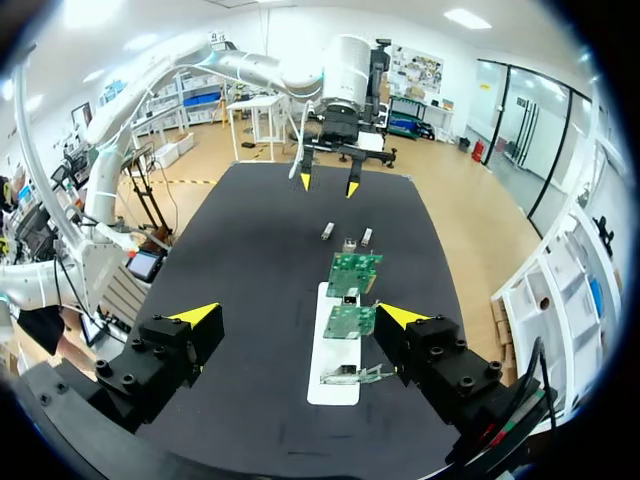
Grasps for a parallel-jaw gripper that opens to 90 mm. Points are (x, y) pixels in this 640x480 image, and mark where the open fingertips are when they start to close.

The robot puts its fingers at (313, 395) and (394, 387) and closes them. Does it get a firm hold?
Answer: No

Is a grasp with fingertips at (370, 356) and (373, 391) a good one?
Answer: Yes

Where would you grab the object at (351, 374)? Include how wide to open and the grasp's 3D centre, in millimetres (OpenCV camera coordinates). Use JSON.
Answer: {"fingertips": [[355, 359], [355, 388]], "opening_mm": 35, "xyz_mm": [53, 150, 182]}

